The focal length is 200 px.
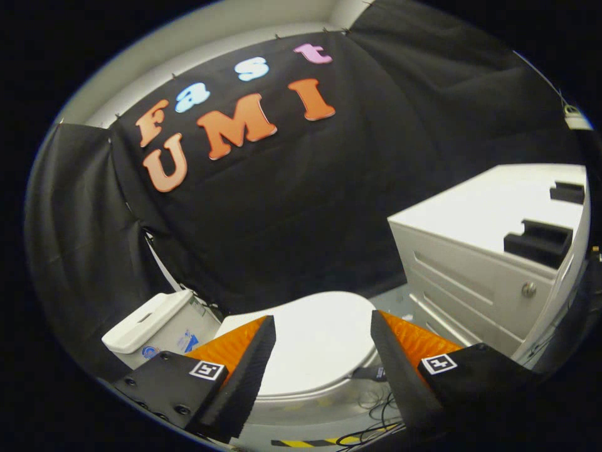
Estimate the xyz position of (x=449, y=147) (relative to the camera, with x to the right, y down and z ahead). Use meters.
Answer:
(0.716, -0.453, 0.719)

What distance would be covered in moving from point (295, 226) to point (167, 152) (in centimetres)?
97.2

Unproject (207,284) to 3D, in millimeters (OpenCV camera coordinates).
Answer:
(-652, 455, 1233)

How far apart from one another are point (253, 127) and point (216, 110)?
0.285 meters

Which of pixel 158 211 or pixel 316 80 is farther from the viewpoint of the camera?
pixel 158 211

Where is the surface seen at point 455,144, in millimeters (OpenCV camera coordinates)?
(726, -464, 674)

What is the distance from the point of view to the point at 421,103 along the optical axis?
27.16 inches

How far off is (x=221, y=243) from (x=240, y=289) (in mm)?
367

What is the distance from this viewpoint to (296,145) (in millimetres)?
924

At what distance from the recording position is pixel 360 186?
958 mm

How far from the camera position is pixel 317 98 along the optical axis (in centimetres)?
83.7

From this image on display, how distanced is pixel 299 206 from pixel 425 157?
0.743m

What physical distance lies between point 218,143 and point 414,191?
1091mm

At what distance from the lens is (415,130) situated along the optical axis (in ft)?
2.700

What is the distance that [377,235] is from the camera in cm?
102.9

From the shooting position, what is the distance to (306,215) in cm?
101.7

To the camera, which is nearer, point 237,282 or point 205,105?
point 205,105

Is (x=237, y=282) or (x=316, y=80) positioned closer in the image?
(x=316, y=80)

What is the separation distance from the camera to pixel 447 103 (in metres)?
0.559

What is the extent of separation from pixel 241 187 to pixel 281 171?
23.4 centimetres

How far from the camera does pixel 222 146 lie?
3.091 ft
